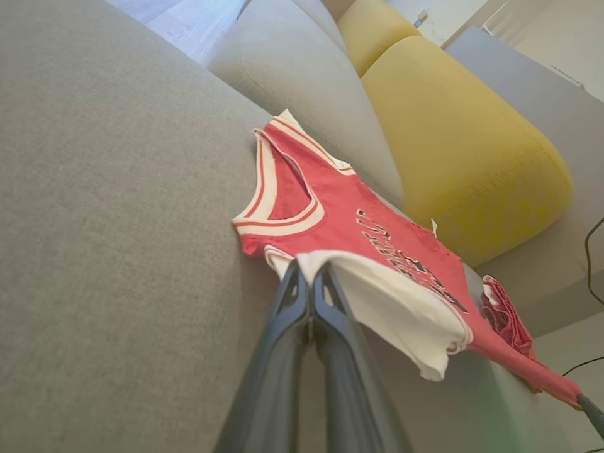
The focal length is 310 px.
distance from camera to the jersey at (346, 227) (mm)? 323 millimeters
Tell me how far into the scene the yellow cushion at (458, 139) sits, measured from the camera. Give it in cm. 85.1 centimeters
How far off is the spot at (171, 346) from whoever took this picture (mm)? 174 millimeters
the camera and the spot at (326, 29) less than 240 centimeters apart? Yep
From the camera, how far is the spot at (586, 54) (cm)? 130.4 centimeters
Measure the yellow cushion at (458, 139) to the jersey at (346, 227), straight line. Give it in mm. 700 millimeters
